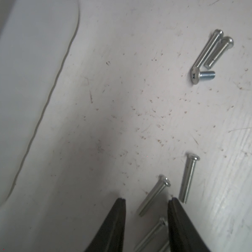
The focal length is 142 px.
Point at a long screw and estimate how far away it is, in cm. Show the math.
Position in the image: (153, 194)
Endpoints: (142, 216), (166, 177)
Size in pixels = sqrt((166 - 142)^2 + (216 - 177)^2) = 46 px
Actual size: about 3.3 cm
Depth = focal length * actual size / size in pixels = 142 * 3.3 / 46 = 10.2 cm
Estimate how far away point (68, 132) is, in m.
0.127
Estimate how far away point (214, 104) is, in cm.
10.8
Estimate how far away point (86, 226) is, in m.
0.114
